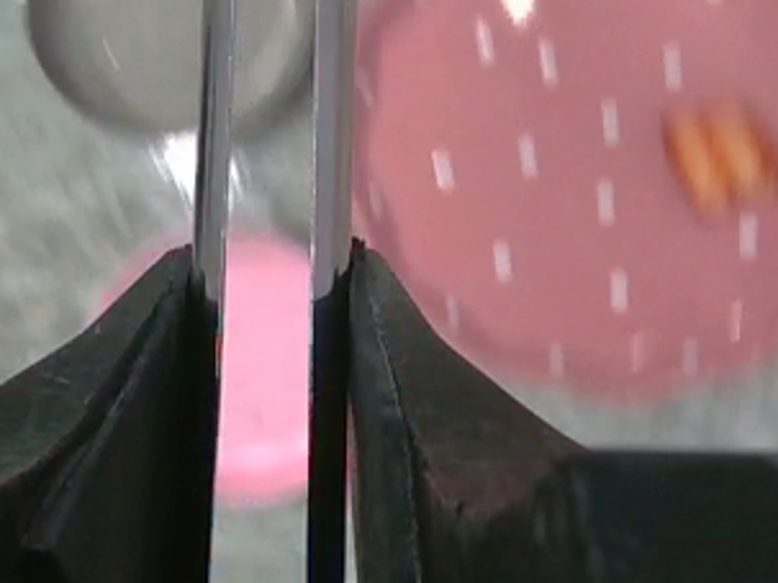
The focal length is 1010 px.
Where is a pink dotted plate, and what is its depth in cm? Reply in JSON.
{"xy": [586, 1], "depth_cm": 37.5}
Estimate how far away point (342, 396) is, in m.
0.116
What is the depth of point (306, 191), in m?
0.410
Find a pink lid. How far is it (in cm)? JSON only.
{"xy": [268, 270], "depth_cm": 40.0}
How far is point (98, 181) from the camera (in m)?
0.431
